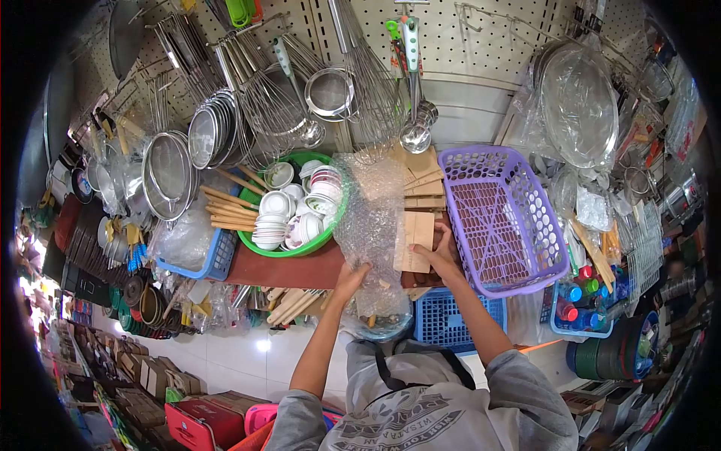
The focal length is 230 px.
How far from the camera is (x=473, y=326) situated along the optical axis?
411 mm

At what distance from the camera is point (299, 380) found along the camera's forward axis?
0.36 m

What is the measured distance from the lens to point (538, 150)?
1.284 ft

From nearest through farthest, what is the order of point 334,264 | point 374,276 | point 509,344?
point 509,344, point 374,276, point 334,264

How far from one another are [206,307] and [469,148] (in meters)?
1.32

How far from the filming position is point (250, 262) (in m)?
0.68

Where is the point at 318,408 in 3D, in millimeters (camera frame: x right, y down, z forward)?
(-95, 334, 320)

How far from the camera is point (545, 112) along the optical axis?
334mm

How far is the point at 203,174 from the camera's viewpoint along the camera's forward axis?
0.66 m

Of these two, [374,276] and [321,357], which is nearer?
[321,357]

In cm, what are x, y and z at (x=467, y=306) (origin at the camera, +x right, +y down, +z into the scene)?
(20.0, 16.2, 42.3)

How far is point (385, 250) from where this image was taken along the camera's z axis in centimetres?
51.6

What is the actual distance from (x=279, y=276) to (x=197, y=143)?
45.3cm

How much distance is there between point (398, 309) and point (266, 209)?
663mm

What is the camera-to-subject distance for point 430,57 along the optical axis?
1.304 ft

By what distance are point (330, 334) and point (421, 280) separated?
29.3cm

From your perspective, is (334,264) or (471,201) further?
(471,201)

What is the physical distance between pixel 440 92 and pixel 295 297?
3.169 ft

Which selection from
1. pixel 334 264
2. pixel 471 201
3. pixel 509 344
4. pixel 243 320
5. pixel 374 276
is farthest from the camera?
pixel 243 320

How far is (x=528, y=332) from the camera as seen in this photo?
0.79 metres

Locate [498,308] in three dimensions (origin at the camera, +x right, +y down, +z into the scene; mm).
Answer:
(592, 371, 895)

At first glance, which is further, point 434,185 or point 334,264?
point 334,264

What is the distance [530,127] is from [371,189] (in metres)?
0.41
